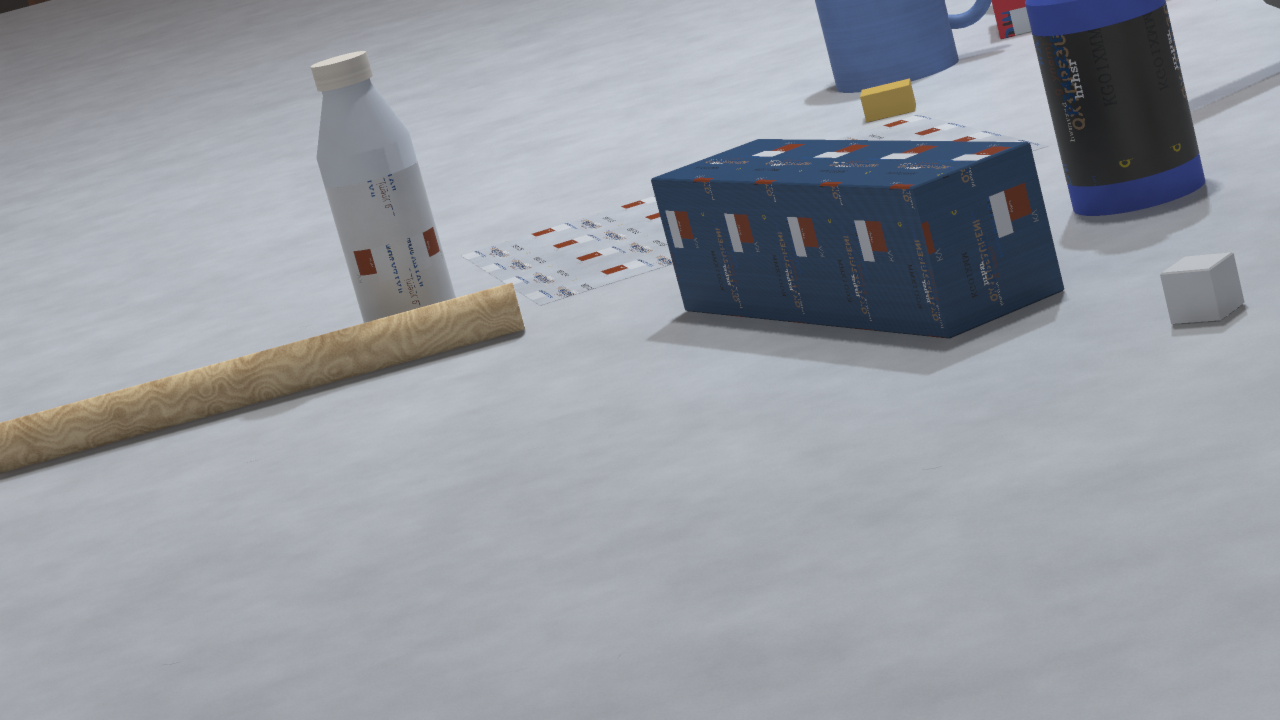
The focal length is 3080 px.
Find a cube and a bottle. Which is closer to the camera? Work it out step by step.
Cube: pixel (1202, 288), depth: about 124.9 cm
Bottle: pixel (376, 194), depth: about 159.1 cm
Comparison: 124.9 < 159.1
Closer to the camera: cube
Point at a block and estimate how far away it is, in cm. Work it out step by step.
Pixel: (888, 100)
Edge pixels: (862, 106), (913, 94)
Size in pixels = sqrt((913 - 862)^2 + (106 - 94)^2) = 52 px
Real size: about 3.2 cm
Distance = focal length * real size / size in pixels = 3080 * 3.2 / 52 = 189.5 cm
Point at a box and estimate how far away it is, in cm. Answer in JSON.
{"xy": [861, 233], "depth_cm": 136.7}
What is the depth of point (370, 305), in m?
1.611
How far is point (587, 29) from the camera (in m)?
2.743
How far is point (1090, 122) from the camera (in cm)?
147.8
